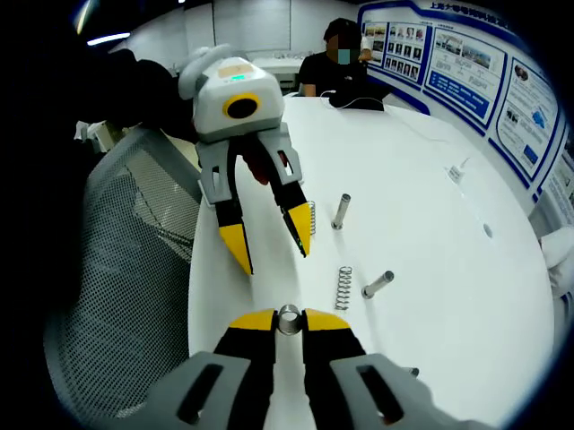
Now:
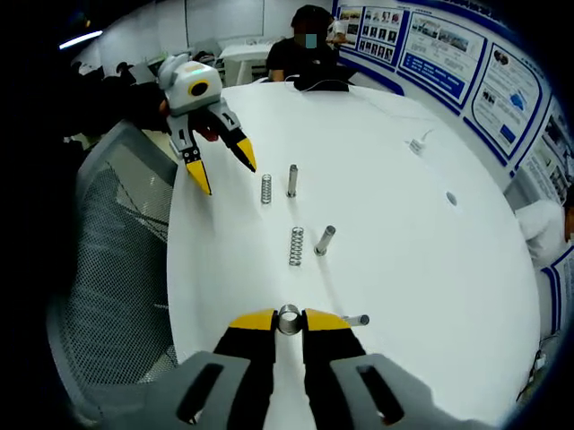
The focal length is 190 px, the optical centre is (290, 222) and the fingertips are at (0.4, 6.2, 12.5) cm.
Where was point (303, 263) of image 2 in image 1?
[350, 307]
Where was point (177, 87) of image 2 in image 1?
[206, 99]
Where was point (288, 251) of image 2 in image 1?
[334, 292]
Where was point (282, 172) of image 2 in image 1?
[326, 199]
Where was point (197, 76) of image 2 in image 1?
[242, 86]
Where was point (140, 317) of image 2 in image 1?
[153, 355]
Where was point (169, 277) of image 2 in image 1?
[189, 305]
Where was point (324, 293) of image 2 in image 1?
[368, 336]
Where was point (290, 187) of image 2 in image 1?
[337, 218]
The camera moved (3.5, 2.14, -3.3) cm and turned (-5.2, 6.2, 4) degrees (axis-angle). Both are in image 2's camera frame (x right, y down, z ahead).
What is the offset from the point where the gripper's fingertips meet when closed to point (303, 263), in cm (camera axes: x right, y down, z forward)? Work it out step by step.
Same point in image 1: (350, 307)
Lens distortion: too large to triangulate
Depth by eye ≈ 24.1 cm
Right of the camera ≈ 1.8 cm
Down from the camera ≈ 5.3 cm
Offset = (right, down, depth) - fingertips = (1.8, 5.3, 24.1) - (0.4, 6.2, 12.5) = (1.4, -0.9, 11.6) cm
Between the fingers? no
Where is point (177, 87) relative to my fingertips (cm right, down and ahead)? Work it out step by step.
Same point in image 1: (206, 99)
Lens distortion: too large to triangulate
Depth by eye ≈ 14.8 cm
Right of the camera ≈ -13.1 cm
Down from the camera ≈ -15.6 cm
Offset = (right, down, depth) - fingertips = (-13.1, -15.6, 14.8) - (0.4, 6.2, 12.5) = (-13.5, -21.8, 2.3) cm
Between the fingers? no
